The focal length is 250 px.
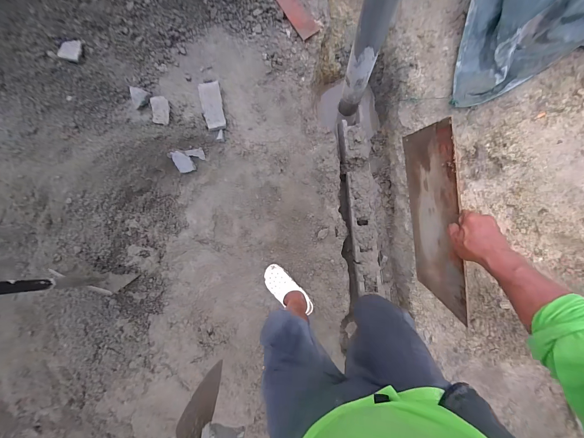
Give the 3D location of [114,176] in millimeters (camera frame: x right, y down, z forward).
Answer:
(-765, -185, 1096)

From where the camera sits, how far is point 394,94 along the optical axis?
3.617 ft

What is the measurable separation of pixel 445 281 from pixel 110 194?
1.28 metres

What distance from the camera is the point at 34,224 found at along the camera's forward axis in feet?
3.98

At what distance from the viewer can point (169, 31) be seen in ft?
3.69

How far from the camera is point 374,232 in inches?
44.01

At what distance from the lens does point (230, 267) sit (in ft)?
3.81

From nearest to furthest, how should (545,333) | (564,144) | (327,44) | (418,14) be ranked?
(545,333) < (564,144) < (418,14) < (327,44)

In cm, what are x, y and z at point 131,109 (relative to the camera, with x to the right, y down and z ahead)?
(-75.3, -51.4, 119.4)

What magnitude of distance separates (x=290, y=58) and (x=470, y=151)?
84.3 centimetres

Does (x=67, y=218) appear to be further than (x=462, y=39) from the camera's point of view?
Yes

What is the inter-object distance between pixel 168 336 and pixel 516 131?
1.63 metres

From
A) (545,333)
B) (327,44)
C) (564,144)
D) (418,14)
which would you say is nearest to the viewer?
(545,333)

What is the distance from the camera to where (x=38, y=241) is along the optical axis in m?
1.26

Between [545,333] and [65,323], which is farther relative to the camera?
[65,323]

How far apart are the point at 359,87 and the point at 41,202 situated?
162.3 cm

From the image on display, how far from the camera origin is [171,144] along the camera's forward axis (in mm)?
1119

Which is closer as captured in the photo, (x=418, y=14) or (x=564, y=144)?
(x=564, y=144)

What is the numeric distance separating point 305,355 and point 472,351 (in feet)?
2.93

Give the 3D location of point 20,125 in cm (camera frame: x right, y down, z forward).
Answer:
(-132.1, -45.6, 123.6)

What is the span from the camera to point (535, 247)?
945mm

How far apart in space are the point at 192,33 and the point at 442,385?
4.922 ft

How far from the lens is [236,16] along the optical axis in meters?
1.11
